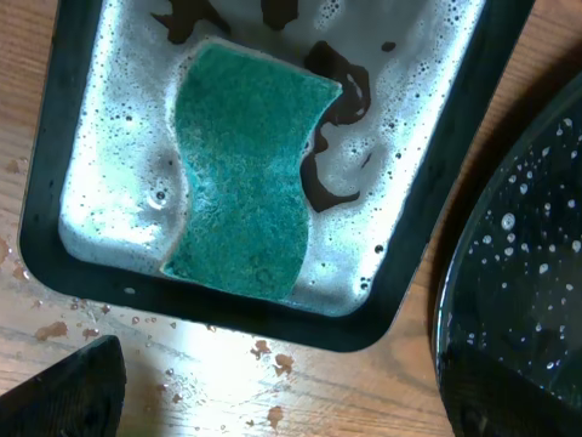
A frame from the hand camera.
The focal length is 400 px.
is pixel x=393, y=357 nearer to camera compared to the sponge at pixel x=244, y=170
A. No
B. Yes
A.
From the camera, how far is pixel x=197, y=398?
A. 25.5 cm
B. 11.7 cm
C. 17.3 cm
A.
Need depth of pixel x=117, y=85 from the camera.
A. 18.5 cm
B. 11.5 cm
A.
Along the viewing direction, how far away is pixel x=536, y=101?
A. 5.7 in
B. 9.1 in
B.
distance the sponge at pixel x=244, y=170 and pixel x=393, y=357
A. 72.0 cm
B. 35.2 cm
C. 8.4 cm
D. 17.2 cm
D.
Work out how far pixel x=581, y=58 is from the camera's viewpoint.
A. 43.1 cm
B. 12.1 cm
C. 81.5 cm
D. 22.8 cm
D.
